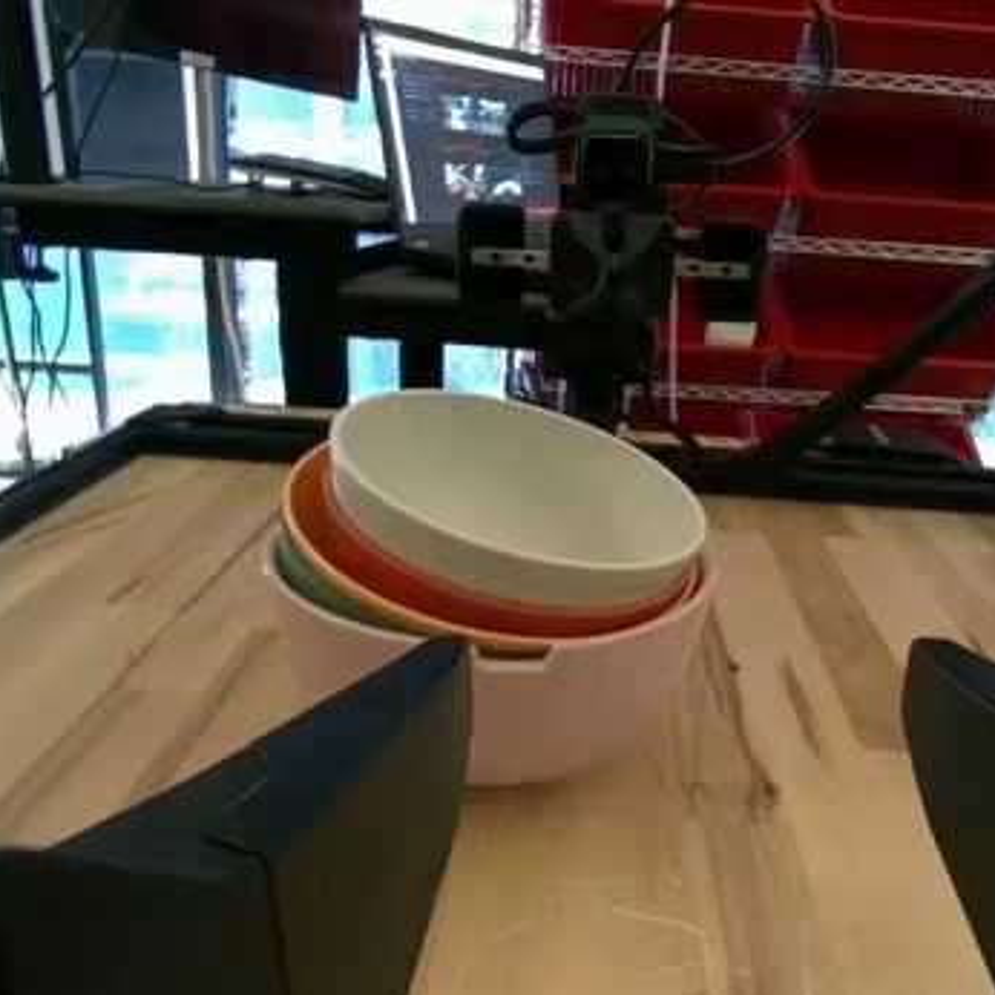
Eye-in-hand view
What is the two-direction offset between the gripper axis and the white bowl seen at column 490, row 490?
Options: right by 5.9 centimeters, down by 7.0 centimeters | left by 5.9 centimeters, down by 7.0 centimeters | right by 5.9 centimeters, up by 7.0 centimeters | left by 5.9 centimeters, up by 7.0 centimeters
left by 5.9 centimeters, down by 7.0 centimeters
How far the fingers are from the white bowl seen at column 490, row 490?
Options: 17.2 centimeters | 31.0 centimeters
31.0 centimeters
